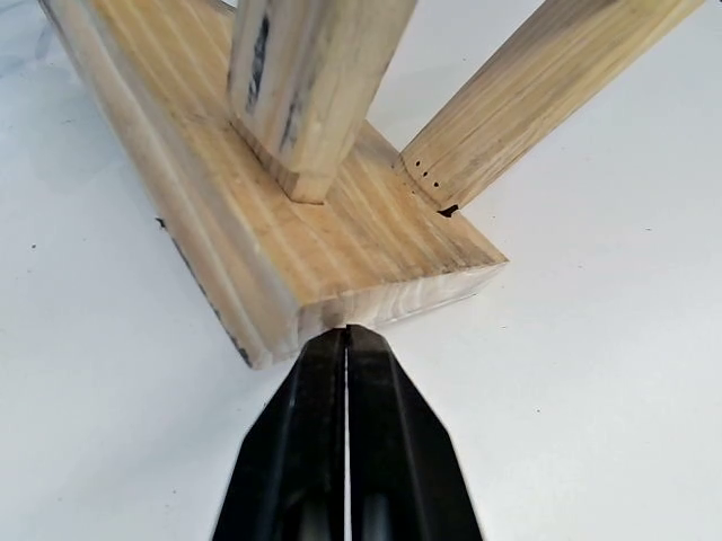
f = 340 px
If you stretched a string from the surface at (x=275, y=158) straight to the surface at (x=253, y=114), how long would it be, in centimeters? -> 1.2 cm
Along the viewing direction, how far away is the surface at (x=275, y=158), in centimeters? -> 9.5 cm
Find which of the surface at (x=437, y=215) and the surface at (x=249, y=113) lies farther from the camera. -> the surface at (x=437, y=215)
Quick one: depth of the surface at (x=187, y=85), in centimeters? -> 11.0 cm
